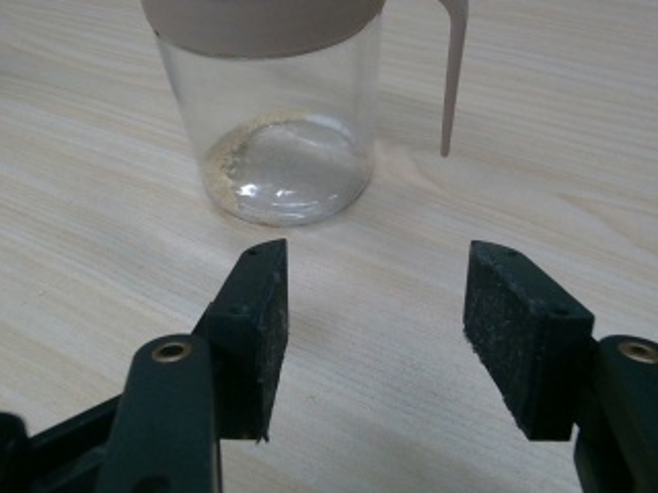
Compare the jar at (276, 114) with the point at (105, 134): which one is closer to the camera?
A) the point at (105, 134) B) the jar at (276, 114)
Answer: B) the jar at (276, 114)
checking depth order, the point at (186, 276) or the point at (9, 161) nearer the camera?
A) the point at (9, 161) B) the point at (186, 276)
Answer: B) the point at (186, 276)
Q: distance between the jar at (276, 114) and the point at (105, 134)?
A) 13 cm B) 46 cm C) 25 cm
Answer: A) 13 cm
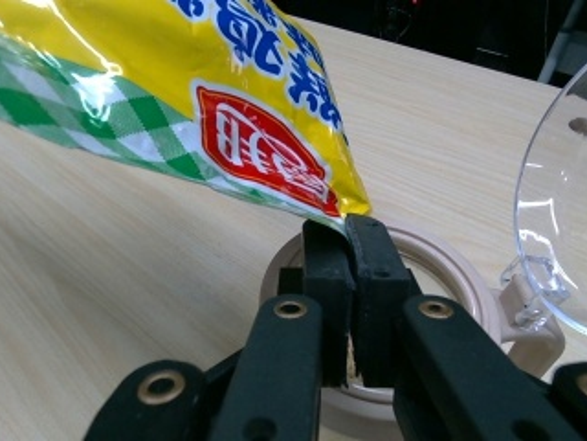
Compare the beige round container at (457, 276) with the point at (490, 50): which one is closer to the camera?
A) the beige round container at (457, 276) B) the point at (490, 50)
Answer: A) the beige round container at (457, 276)
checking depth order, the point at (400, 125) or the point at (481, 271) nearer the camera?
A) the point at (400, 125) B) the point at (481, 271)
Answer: B) the point at (481, 271)
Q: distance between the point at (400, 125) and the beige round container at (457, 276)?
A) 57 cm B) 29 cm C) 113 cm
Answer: B) 29 cm
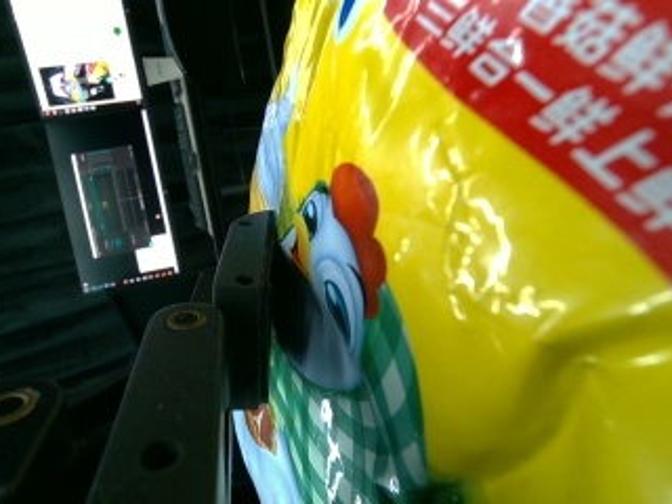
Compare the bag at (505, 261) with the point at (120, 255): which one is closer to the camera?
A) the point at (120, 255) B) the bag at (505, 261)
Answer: B) the bag at (505, 261)
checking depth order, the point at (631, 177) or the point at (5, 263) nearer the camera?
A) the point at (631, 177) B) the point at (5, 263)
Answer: A) the point at (631, 177)
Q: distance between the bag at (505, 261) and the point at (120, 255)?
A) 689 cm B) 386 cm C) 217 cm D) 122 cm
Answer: C) 217 cm
